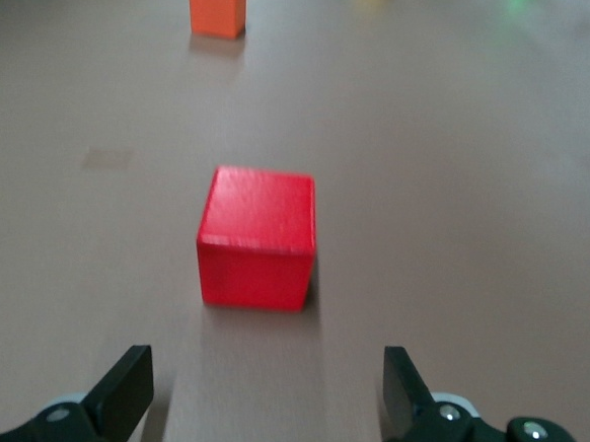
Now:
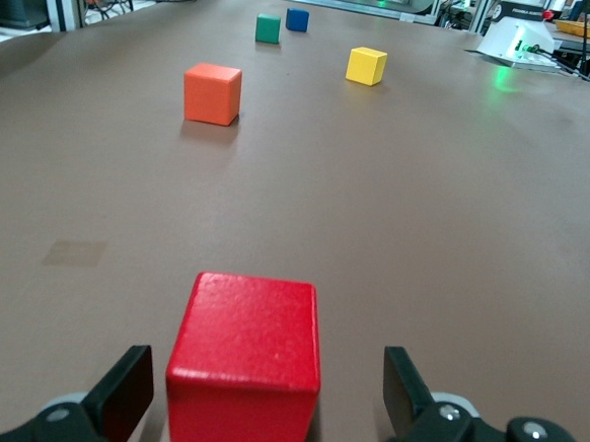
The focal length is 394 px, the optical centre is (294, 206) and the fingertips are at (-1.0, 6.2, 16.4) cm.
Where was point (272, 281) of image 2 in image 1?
[278, 175]
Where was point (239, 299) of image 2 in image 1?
[251, 188]
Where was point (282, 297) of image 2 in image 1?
[286, 188]
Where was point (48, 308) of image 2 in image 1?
[92, 204]
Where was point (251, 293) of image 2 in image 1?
[260, 184]
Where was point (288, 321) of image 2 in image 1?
[291, 205]
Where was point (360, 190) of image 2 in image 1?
[364, 101]
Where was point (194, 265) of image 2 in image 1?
[210, 168]
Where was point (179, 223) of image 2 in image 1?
[195, 132]
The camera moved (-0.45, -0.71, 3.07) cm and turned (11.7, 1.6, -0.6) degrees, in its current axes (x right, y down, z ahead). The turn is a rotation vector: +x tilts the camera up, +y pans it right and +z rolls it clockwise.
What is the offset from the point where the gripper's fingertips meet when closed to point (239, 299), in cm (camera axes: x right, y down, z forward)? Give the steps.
Same point in image 1: (251, 188)
Lens distortion: small
Corrected for the turn = (251, 188) rotated by (-11.7, -1.6, 0.6) degrees = (239, 269)
Shift in y = 269 - 299 = -30 px
Pixels from centre = 269 - 206 = 63 px
Depth = (focal length * move down - pixels from centre * move ahead) / shift = (394 * (-0.71) - 63 * 3.07) / (-30) = (-279.74 - 193.41) / (-30) = -473.15 / (-30) = 15.8 cm
Right of the camera = (x - centre x) * depth / focal length = (239 - 294) * 15.8 / 394 = -2.2 cm
Down from the camera = (y - centre y) * depth / focal length = (299 - 206) * 15.8 / 394 = 3.7 cm
From the fingertips = (right, down, depth) - fingertips = (-2.2, 3.7, 15.8) - (-1.0, 6.2, 16.4) = (-1.2, -2.5, -0.6) cm
If I closed now, would that point be between the fingertips? no
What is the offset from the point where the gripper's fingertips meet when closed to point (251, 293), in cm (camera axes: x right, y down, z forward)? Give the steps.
Same point in image 1: (260, 184)
Lens distortion: small
Corrected for the turn = (260, 184) rotated by (-11.7, -1.6, 0.6) degrees = (248, 265)
Shift in y = 265 - 293 = -28 px
Pixels from centre = 265 - 206 = 59 px
Depth = (focal length * move down - pixels from centre * move ahead) / shift = (394 * (-0.71) - 59 * 3.07) / (-28) = (-279.74 - 181.13) / (-28) = -460.87 / (-28) = 16.5 cm
Right of the camera = (x - centre x) * depth / focal length = (251 - 294) * 16.5 / 394 = -1.8 cm
Down from the camera = (y - centre y) * depth / focal length = (293 - 206) * 16.5 / 394 = 3.6 cm
From the fingertips = (right, down, depth) - fingertips = (-1.8, 3.6, 16.5) - (-1.0, 6.2, 16.4) = (-0.8, -2.6, 0.1) cm
If I closed now, would that point be between the fingertips? no
